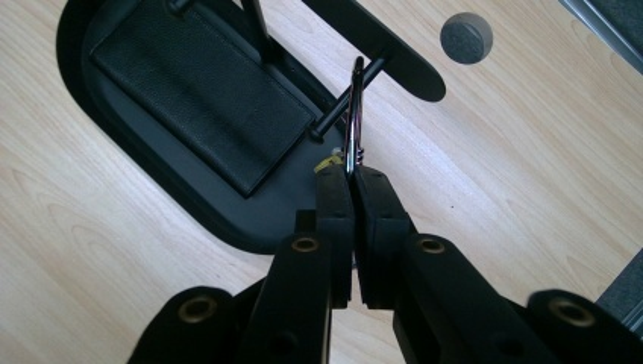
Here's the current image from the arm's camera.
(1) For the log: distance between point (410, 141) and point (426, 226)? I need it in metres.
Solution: I get 0.079 metres.
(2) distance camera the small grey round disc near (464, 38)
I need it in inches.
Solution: Estimated at 12.1 inches.
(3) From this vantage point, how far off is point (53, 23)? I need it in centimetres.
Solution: 30.5 centimetres, roughly.
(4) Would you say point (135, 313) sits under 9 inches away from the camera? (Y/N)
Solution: N
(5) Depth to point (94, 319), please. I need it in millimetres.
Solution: About 297 millimetres from the camera.
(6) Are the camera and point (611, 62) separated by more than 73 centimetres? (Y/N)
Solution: N
